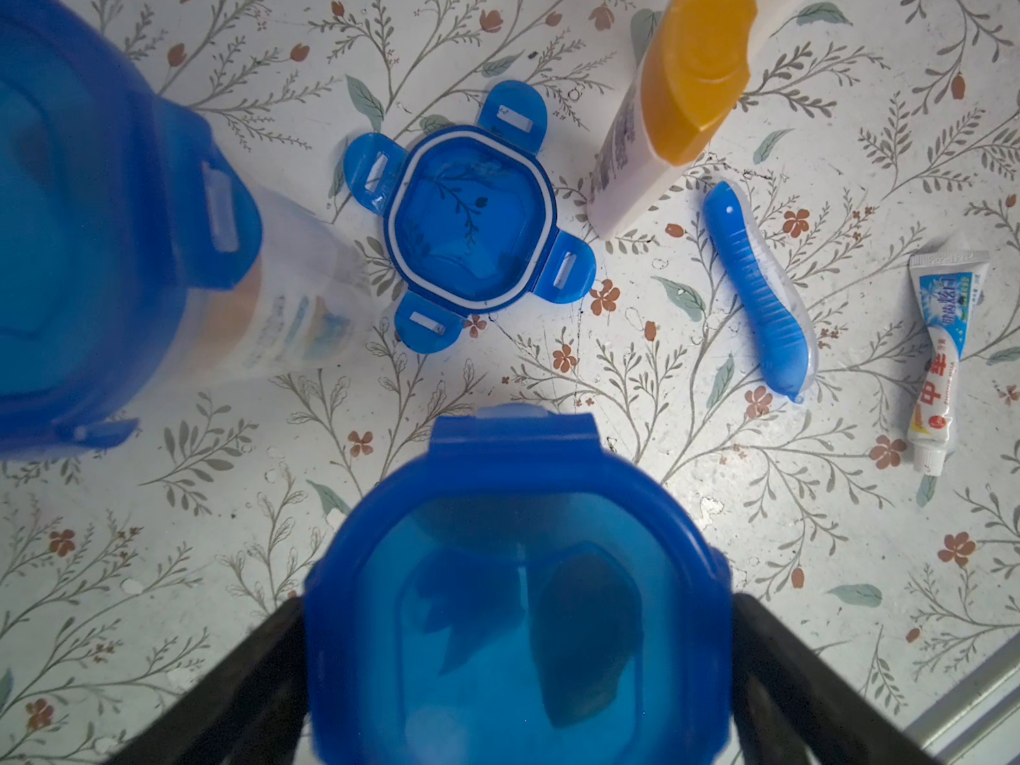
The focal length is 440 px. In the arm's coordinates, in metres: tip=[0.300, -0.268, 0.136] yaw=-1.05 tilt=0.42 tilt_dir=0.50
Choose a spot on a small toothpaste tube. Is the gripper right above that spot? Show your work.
Small toothpaste tube: pixel (949, 272)
Spot straight below the gripper: (530, 460)
Error right in the picture ~ 0.212 m
Error up in the picture ~ 0.088 m
Picture right, in the arm's axes = (cos(yaw), sin(yaw)) = (cos(-1.05), sin(-1.05)) = (0.498, -0.867)
Picture up, in the arm's axes = (-sin(yaw), cos(yaw)) = (0.867, 0.498)
Move = error right * picture right + error up * picture up = 0.212 * (0.498, -0.867) + 0.088 * (0.867, 0.498) = (0.182, -0.140) m
Target = tip + move = (0.300, -0.268) + (0.182, -0.140) = (0.482, -0.408) m
Length of the move = sqrt(0.182**2 + (-0.140)**2) = 0.230 m
Lined up (within 0.02 m)? 0.230 >= 0.02, so no
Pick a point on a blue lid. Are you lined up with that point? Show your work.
Blue lid: pixel (77, 246)
Spot straight below the gripper: (530, 460)
Error right in the picture ~ -0.082 m
Error up in the picture ~ 0.074 m
Picture right, in the arm's axes = (cos(yaw), sin(yaw)) = (cos(-1.05), sin(-1.05)) = (0.498, -0.867)
Picture up, in the arm's axes = (-sin(yaw), cos(yaw)) = (0.867, 0.498)
Move = error right * picture right + error up * picture up = -0.082 * (0.498, -0.867) + 0.074 * (0.867, 0.498) = (0.023, 0.108) m
Target = tip + move = (0.300, -0.268) + (0.023, 0.108) = (0.323, -0.160) m
Length of the move = sqrt(0.023**2 + 0.108**2) = 0.110 m
Lined up (within 0.02 m)? 0.110 >= 0.02, so no
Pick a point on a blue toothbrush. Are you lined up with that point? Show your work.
Blue toothbrush: pixel (776, 308)
Spot straight below the gripper: (530, 460)
Error right in the picture ~ 0.123 m
Error up in the picture ~ 0.072 m
Picture right, in the arm's axes = (cos(yaw), sin(yaw)) = (cos(-1.05), sin(-1.05)) = (0.498, -0.867)
Picture up, in the arm's axes = (-sin(yaw), cos(yaw)) = (0.867, 0.498)
Move = error right * picture right + error up * picture up = 0.123 * (0.498, -0.867) + 0.072 * (0.867, 0.498) = (0.124, -0.071) m
Target = tip + move = (0.300, -0.268) + (0.124, -0.071) = (0.424, -0.339) m
Length of the move = sqrt(0.124**2 + (-0.071)**2) = 0.143 m
Lined up (within 0.02 m)? 0.143 >= 0.02, so no
